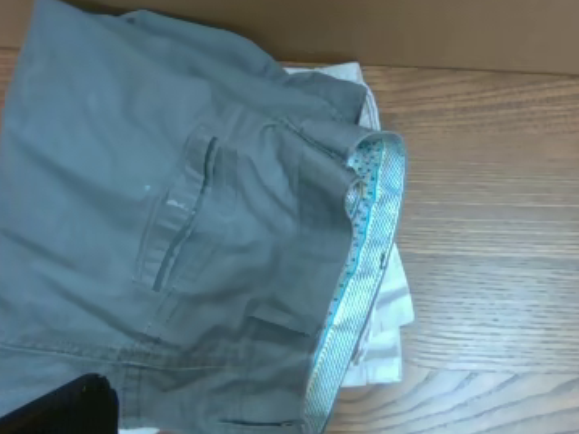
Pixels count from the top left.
What is the depth value of the point at 399,87, in centimetres? -> 44.7
Quick one: the point at 307,350 nearer the lens than the point at 574,120? Yes or no? -> yes
What is the direct line distance between the point at 31,45 and the point at 574,120, in centimetres? -> 41.7
please estimate depth for the point at 562,34
I need it in centimetres. -> 36.7
how far away is the point at 31,45 from the camera in this shot
I need it in centimetres. -> 37.6
is the camera less than 20 cm away from the point at 89,44
Yes or no? -> no
